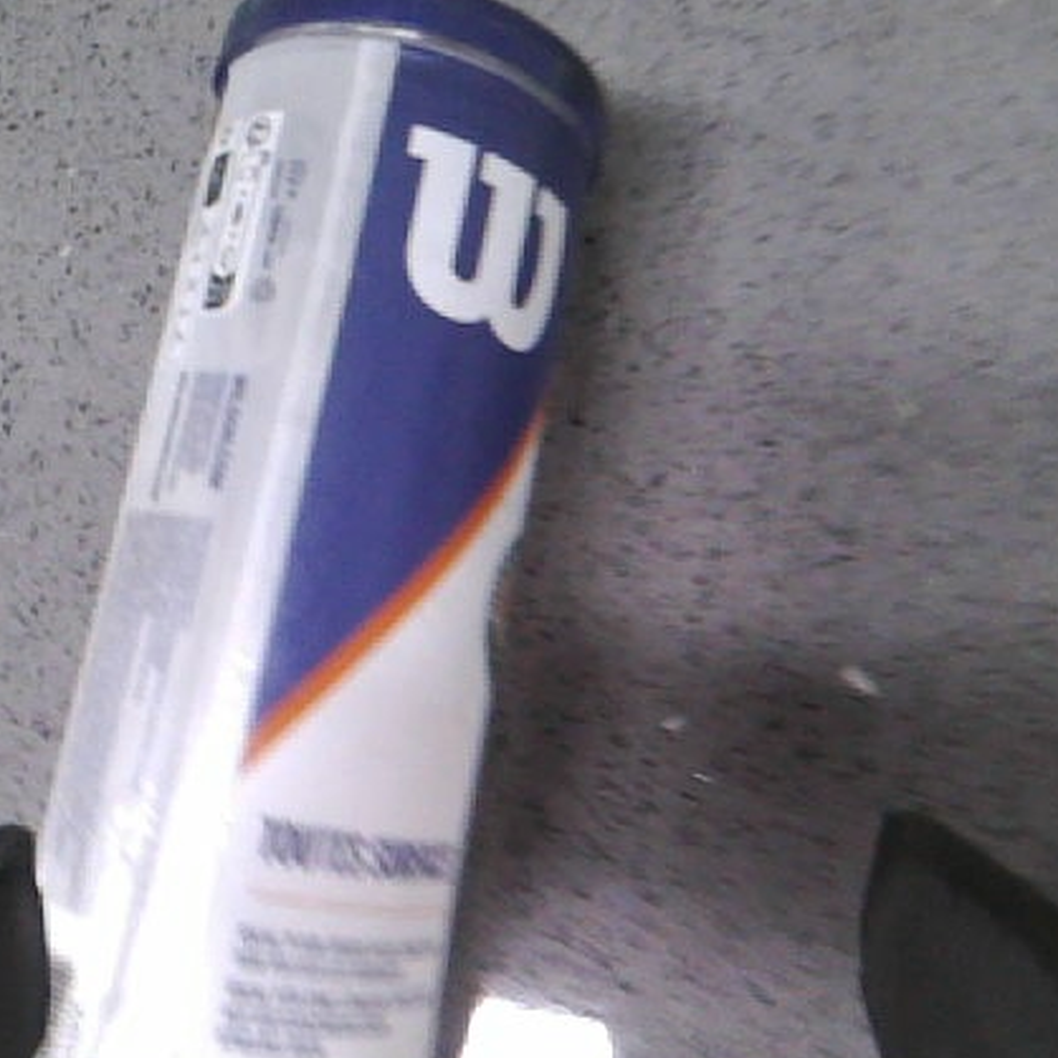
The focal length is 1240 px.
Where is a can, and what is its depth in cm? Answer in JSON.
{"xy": [256, 823], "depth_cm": 19.8}
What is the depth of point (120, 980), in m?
0.195
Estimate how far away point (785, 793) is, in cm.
25.5
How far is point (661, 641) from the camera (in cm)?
26.4
